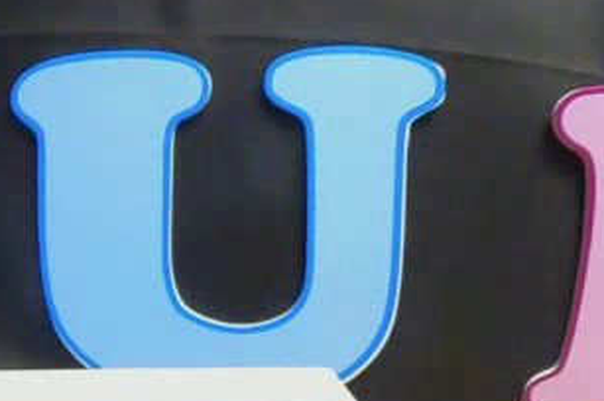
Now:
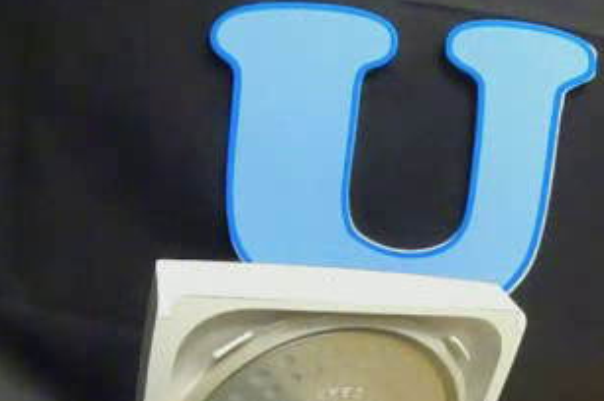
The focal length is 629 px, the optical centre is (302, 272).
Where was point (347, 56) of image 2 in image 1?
[154, 107]
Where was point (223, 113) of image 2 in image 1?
[30, 183]
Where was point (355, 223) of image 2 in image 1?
[182, 297]
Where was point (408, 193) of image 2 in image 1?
[240, 257]
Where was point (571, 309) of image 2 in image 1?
[446, 375]
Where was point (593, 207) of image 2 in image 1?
[457, 254]
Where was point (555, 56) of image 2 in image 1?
[396, 81]
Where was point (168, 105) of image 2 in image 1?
out of view
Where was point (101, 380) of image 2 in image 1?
out of view
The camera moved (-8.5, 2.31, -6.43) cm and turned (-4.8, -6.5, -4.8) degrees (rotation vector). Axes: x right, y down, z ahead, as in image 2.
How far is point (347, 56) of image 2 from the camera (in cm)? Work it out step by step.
In image 1: (154, 107)
Lens distortion: too large to triangulate
Depth ≈ 51.8 cm
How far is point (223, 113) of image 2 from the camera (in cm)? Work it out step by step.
In image 1: (30, 183)
Lens distortion: too large to triangulate
Depth ≈ 55.2 cm
